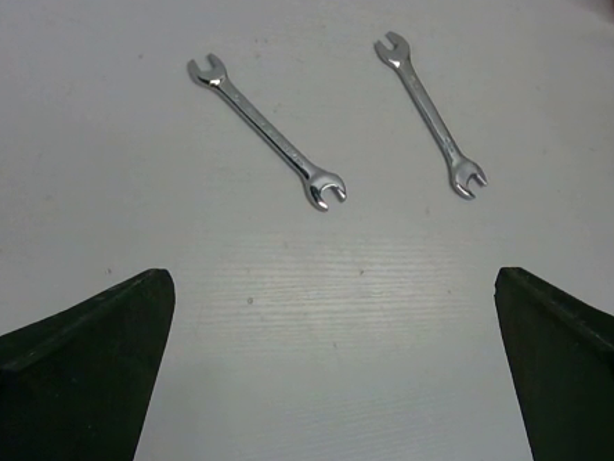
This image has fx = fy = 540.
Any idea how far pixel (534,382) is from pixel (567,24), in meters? 0.488 meters
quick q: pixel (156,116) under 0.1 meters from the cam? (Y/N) N
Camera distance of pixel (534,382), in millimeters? 117 millimeters
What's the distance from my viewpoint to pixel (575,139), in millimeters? 471 millimeters
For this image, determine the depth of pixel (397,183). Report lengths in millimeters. 401 millimeters
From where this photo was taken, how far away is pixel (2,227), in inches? 12.3 inches
